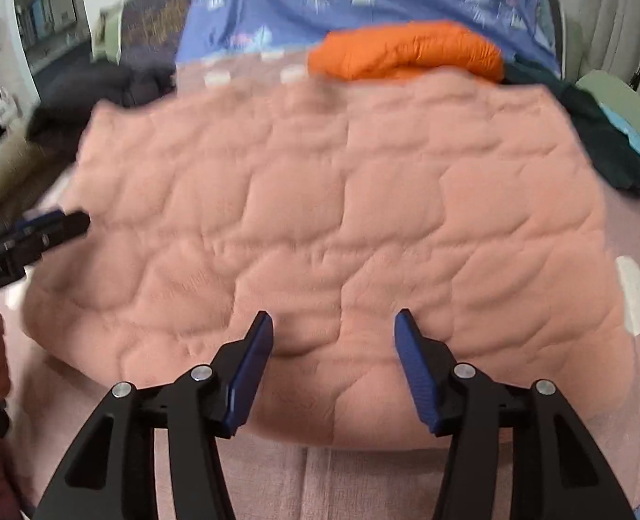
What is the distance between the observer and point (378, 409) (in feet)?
0.359

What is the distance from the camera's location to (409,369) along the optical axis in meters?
0.094

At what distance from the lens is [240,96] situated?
0.205 meters

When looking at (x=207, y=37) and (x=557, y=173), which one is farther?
(x=207, y=37)

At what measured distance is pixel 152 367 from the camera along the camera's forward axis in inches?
4.54

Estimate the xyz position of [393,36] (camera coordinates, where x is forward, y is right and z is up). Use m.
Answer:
(0.297, 0.096, 0.306)

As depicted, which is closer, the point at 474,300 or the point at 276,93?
the point at 474,300

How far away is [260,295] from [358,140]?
0.111 m

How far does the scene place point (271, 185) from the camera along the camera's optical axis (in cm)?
15.4

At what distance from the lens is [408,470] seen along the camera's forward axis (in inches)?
4.58

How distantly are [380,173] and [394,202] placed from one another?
0.021 meters

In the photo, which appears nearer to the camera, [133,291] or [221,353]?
[221,353]

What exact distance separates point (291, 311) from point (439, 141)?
134 millimetres

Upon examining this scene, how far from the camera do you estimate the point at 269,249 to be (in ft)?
0.464

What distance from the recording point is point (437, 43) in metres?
0.278

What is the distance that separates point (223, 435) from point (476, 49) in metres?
0.467

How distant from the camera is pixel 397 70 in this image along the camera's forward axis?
11.64 inches

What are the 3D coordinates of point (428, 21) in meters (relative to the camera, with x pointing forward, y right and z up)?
(0.685, 0.363, 0.825)

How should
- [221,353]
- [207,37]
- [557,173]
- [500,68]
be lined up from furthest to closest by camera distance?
[207,37] > [500,68] > [557,173] > [221,353]

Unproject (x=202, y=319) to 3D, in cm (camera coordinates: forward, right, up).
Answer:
(12.7, -5.6, -2.8)

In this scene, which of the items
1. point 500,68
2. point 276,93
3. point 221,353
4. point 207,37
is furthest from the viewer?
point 207,37

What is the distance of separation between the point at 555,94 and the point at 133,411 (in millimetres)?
521

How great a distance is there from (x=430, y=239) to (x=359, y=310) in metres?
0.050
